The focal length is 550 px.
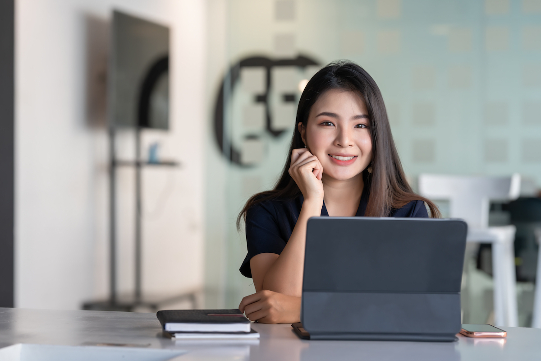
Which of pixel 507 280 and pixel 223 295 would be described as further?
pixel 223 295

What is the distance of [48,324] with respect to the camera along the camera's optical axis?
3.71ft

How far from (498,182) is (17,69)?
8.94ft

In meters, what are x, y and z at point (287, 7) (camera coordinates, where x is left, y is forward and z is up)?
(-0.12, 3.81, 1.20)

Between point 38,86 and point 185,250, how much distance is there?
1.74 metres

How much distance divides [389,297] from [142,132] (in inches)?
130

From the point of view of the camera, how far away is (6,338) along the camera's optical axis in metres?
1.01

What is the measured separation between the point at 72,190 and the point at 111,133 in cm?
48

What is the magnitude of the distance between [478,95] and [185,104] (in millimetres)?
2189

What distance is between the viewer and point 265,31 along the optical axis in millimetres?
3850

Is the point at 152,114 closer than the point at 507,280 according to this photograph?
No

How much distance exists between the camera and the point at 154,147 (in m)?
3.95

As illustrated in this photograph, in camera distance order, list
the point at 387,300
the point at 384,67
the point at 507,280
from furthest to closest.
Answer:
the point at 384,67 → the point at 507,280 → the point at 387,300

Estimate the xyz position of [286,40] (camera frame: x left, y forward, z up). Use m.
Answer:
(-0.11, 3.83, 0.97)

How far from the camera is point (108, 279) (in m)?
3.73

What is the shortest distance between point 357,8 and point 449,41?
65 centimetres

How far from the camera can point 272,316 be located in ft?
3.98

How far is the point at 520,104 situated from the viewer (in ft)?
11.7

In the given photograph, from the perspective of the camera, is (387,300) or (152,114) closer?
(387,300)

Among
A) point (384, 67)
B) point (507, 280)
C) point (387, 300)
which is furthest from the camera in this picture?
point (384, 67)

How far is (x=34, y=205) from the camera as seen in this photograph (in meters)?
3.04

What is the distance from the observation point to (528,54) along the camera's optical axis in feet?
11.6

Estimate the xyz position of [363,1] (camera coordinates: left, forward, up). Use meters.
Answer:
(-0.62, 3.69, 1.20)
